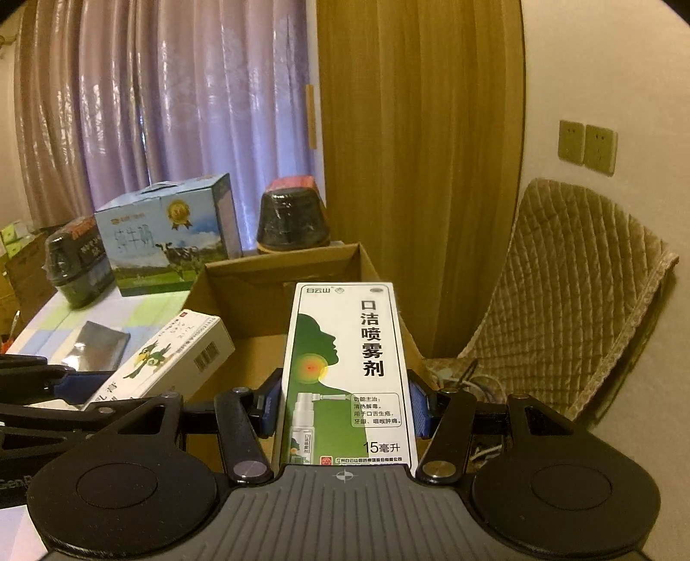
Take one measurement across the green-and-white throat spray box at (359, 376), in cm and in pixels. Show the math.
True size ≈ 4.2 cm
Endpoints: (283, 374), (407, 378)
Size in the image = √((407 − 283)² + (378 − 374)²) = 124 px
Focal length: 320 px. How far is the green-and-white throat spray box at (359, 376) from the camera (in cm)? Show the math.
Distance = focal length × true size ÷ size in the image = 320 × 4.2 ÷ 124 = 10.8 cm
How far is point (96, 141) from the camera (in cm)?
108.9
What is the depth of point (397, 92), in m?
0.567
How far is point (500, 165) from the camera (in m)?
0.664
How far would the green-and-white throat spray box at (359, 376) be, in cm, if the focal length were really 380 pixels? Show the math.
Distance = focal length × true size ÷ size in the image = 380 × 4.2 ÷ 124 = 12.9 cm
